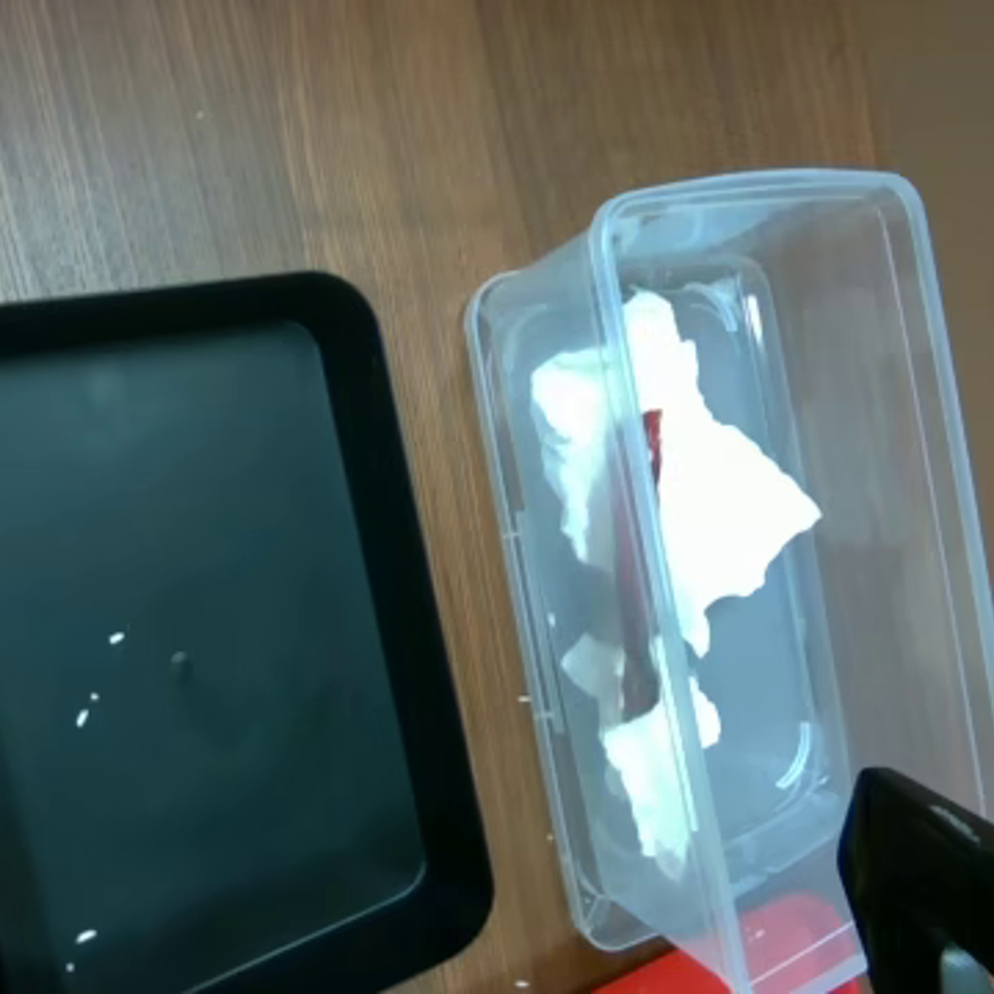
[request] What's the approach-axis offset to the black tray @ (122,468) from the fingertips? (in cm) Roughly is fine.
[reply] 24 cm
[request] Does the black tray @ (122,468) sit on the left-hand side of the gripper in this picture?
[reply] yes
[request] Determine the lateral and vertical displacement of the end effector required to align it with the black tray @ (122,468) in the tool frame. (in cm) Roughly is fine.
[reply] 11 cm to the left, then 7 cm down
